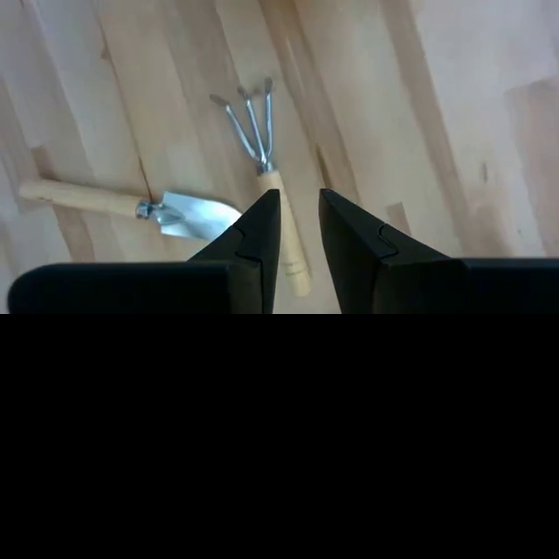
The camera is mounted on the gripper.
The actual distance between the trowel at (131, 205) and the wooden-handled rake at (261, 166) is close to 10.1 cm.
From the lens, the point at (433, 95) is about 19.9 cm away.
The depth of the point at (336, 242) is 8.4 cm.
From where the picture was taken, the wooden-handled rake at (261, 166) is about 21.1 cm away.
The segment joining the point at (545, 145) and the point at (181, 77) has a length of 26.4 cm.
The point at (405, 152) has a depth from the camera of 20.4 cm.
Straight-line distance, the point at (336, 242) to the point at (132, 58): 20.7 cm.
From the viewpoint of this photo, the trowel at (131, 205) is 21.1 cm away.
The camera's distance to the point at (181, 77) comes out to 21.2 cm.
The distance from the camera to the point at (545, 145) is 19.6 cm.
